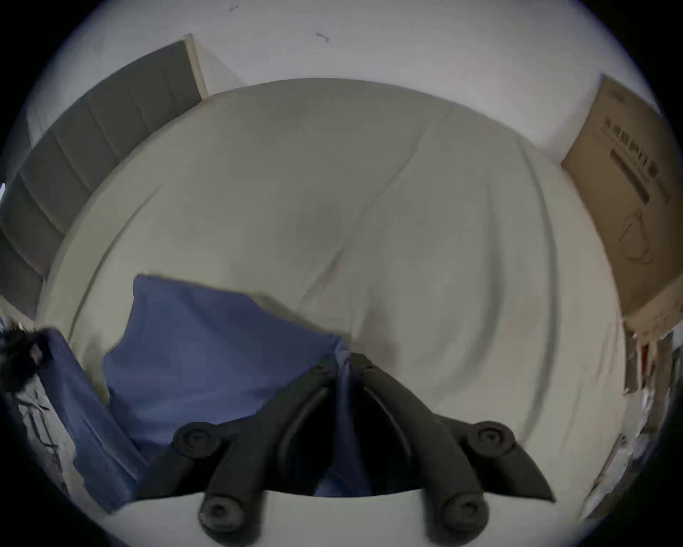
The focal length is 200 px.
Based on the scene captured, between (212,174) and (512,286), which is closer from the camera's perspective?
(512,286)

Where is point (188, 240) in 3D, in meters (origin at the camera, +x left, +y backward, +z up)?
(0.146, -0.156, 0.031)

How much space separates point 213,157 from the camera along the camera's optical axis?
0.732 ft

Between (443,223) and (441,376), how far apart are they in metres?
0.132

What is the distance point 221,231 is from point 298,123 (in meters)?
0.235

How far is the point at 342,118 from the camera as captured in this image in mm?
274

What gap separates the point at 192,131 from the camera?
0.295 m

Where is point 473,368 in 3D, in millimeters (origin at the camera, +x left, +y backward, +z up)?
(-94, -113, -67)

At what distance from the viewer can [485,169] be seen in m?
0.230

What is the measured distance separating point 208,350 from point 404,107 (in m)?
0.526

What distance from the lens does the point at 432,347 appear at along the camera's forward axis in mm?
121

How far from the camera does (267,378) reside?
12.1 cm

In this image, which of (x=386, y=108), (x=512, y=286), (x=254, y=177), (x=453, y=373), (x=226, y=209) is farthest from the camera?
(x=386, y=108)

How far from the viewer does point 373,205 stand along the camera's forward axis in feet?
0.575

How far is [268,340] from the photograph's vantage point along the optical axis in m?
0.125

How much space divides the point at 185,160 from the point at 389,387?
39.0 cm

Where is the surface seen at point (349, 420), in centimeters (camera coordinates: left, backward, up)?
(-0.4, -8.3, -7.2)

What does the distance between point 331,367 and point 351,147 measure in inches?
9.59

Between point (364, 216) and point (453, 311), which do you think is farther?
point (364, 216)

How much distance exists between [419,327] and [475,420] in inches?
3.30

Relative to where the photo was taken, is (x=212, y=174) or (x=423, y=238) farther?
(x=212, y=174)

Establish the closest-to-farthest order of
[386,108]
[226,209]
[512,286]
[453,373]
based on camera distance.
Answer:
[453,373], [512,286], [226,209], [386,108]

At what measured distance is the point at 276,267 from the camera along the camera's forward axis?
14.5cm
